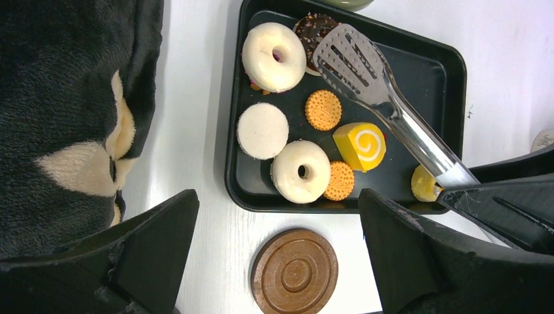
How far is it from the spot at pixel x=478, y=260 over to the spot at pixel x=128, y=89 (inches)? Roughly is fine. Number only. 9
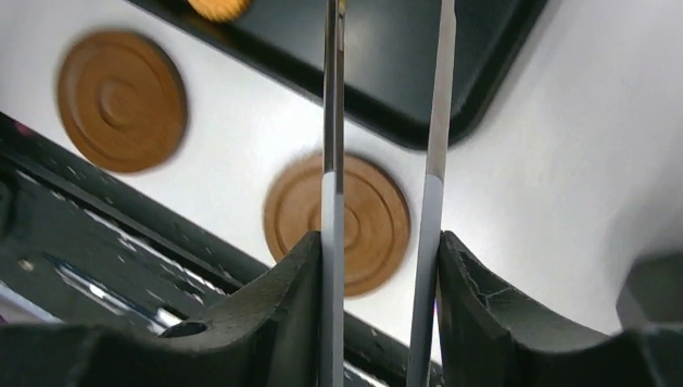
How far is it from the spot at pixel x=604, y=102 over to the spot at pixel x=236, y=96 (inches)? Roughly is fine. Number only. 10
